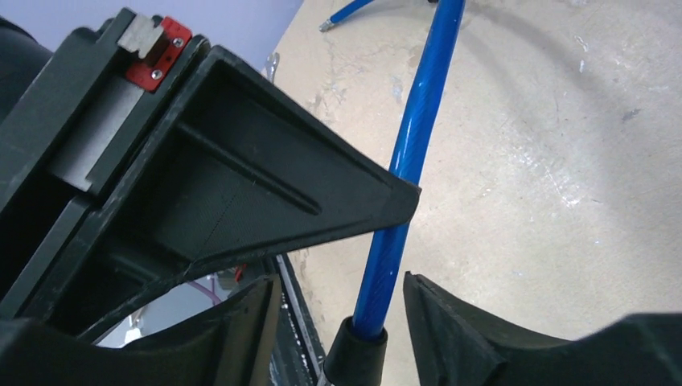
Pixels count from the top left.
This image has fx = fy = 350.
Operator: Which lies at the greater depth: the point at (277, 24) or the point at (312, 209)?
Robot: point at (277, 24)
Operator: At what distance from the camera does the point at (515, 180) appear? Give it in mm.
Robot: 287
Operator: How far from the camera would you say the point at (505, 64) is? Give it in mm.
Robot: 309
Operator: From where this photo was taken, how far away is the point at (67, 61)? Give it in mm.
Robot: 78
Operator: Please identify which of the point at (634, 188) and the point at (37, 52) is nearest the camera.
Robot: point at (37, 52)
